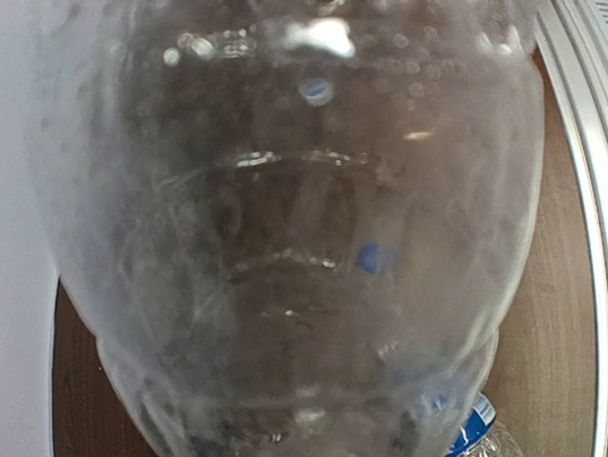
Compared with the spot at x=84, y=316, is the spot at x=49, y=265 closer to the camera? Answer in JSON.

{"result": false}

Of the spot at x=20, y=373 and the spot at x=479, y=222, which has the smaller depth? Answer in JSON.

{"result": "spot at x=479, y=222"}

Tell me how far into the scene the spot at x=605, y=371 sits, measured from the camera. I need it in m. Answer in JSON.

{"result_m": 0.239}

